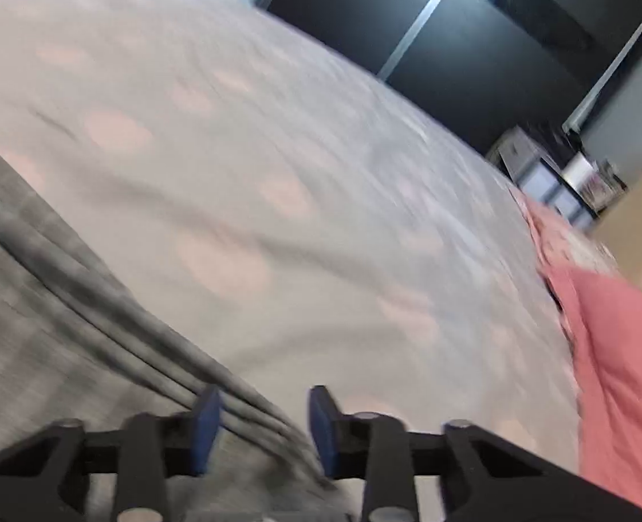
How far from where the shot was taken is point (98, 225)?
0.264 metres

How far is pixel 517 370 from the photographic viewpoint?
44.7 centimetres

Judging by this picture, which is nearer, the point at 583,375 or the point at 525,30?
the point at 583,375

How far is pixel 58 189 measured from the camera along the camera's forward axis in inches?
10.40

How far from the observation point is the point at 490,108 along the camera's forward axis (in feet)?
6.307

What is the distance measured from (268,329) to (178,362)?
0.377ft

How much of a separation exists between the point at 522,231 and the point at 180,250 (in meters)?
0.839

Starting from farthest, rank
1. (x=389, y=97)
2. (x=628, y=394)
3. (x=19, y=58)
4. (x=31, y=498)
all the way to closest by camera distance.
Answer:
(x=389, y=97)
(x=628, y=394)
(x=19, y=58)
(x=31, y=498)

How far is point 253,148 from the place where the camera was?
0.463m

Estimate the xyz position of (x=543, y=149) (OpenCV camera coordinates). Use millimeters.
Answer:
(889, -451, 1506)

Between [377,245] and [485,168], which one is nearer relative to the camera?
[377,245]

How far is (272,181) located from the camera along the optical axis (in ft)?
1.411

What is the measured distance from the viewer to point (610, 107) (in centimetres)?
169.3

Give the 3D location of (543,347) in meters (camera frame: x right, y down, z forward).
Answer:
(0.317, 0.114, 0.539)

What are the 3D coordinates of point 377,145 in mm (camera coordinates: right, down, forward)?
(98, -197, 713)

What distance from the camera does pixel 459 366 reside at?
38.4 centimetres

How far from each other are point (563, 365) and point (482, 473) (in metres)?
0.595

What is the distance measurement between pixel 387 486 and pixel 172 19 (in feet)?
2.813

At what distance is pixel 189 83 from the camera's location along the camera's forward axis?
506 millimetres

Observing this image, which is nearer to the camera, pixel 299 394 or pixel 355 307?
pixel 299 394

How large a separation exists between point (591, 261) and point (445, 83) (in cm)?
140.9

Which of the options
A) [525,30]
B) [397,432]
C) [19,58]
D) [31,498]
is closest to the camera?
[31,498]

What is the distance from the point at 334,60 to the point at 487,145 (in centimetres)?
119.6
